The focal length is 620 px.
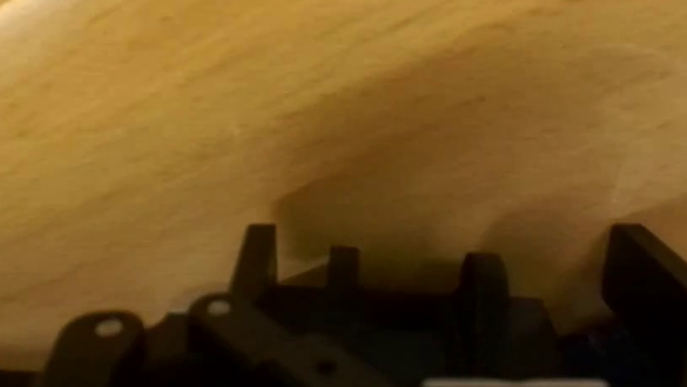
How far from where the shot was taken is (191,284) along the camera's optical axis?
178 mm

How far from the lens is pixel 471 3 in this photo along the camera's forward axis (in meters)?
0.128

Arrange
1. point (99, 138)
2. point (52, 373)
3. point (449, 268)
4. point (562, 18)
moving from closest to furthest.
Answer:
point (52, 373)
point (562, 18)
point (99, 138)
point (449, 268)

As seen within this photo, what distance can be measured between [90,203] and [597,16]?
13.1 centimetres

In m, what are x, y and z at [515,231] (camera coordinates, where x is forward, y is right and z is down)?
(0.163, 0.045, 0.010)

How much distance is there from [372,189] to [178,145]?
1.95 inches

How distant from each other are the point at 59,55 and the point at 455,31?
0.089m

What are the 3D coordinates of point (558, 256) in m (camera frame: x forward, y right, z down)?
(0.168, 0.057, 0.017)

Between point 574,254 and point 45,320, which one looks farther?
point 45,320

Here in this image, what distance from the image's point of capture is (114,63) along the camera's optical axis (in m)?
0.138

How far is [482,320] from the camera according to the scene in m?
0.147

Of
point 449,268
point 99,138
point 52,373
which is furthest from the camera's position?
point 449,268

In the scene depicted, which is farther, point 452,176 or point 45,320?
point 45,320

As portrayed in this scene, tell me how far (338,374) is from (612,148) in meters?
0.093

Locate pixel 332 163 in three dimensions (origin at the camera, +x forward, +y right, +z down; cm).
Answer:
(15.2, -0.3, -0.7)

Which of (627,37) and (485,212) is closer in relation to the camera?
(627,37)

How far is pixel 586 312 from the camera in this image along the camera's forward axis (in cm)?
18.0

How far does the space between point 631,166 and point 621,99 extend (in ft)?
0.062

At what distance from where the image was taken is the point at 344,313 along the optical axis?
0.148 meters

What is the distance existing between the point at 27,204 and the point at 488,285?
12.2 centimetres

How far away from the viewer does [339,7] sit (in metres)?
0.129

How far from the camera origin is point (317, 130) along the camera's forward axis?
0.147 m

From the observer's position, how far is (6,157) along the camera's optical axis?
0.154 m
